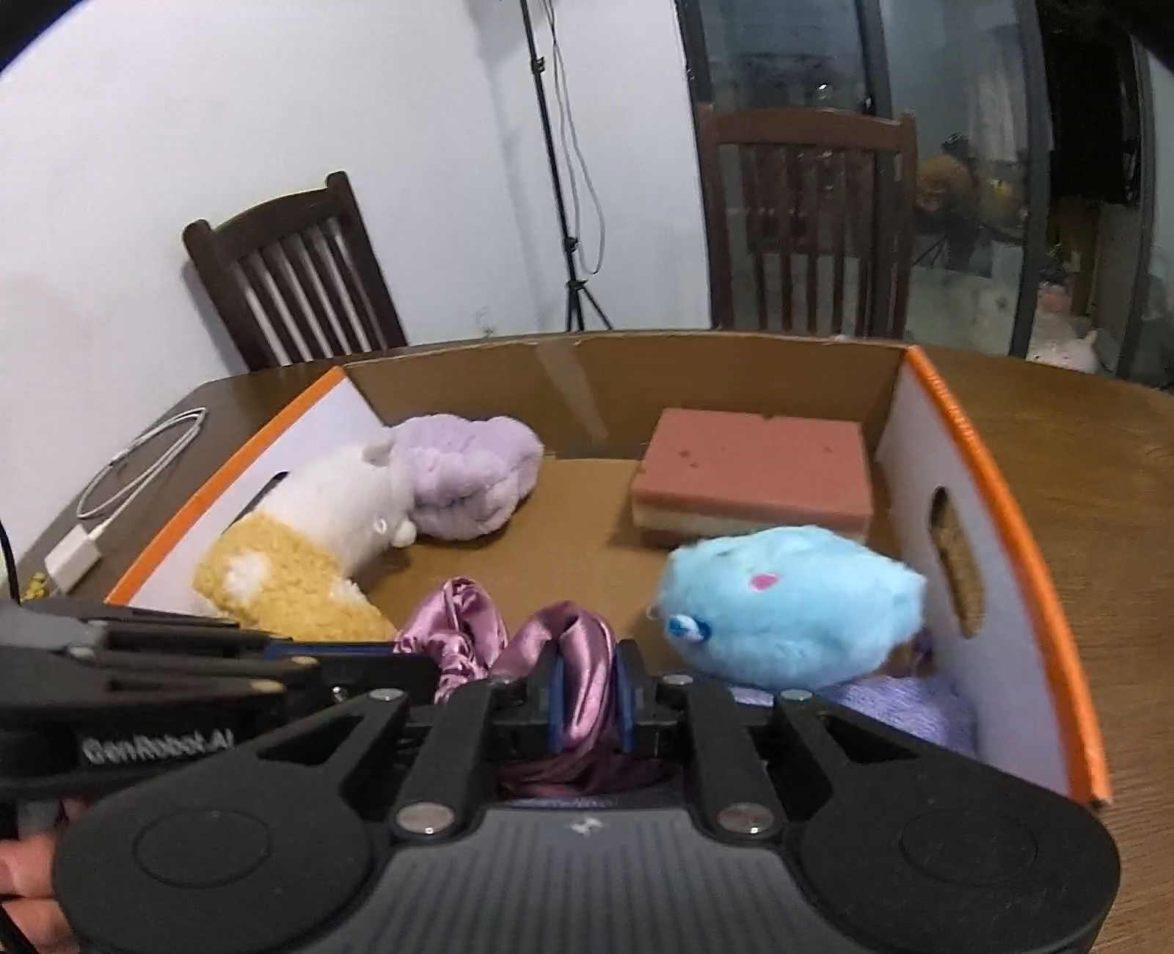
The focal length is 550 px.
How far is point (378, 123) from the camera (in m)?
0.883
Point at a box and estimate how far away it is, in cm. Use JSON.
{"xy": [593, 395], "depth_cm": 28.1}
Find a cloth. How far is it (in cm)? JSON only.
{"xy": [475, 468], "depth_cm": 24.1}
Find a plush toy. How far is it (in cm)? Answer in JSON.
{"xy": [279, 571], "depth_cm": 18.5}
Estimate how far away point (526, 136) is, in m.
1.363
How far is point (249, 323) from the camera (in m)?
0.628
